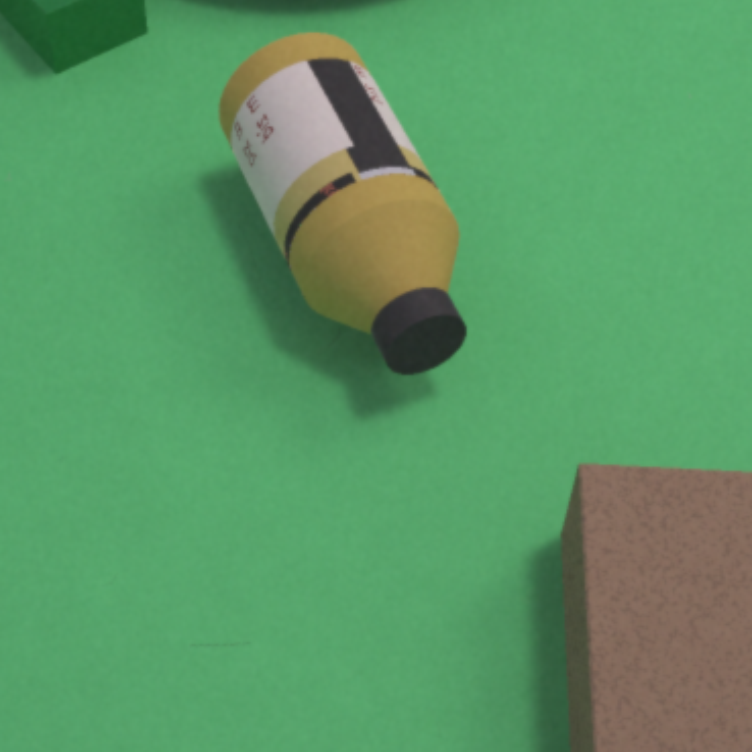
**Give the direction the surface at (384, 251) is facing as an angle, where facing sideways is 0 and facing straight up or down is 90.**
54 degrees

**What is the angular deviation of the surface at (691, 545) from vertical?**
90 degrees

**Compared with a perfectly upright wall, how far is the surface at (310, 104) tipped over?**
78 degrees

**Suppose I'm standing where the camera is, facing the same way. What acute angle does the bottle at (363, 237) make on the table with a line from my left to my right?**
68 degrees

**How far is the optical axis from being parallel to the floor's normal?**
37 degrees

